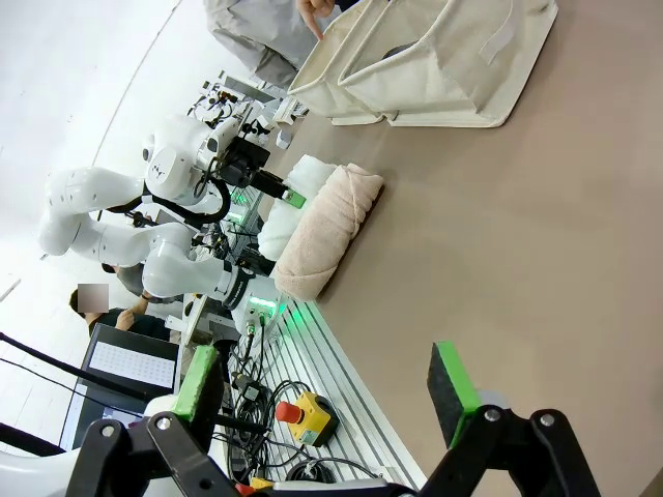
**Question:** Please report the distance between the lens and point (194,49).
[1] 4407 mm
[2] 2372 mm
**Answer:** [1]

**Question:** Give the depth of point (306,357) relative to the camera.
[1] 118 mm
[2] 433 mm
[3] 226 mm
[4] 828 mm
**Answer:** [4]

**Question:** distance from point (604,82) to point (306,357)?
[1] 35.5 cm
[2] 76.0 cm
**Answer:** [2]

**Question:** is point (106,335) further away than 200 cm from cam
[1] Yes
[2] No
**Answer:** [2]

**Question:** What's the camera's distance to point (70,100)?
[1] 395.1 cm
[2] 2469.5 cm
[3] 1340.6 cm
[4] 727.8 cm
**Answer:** [1]

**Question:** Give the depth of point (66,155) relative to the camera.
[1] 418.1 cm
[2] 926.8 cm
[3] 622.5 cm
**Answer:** [1]

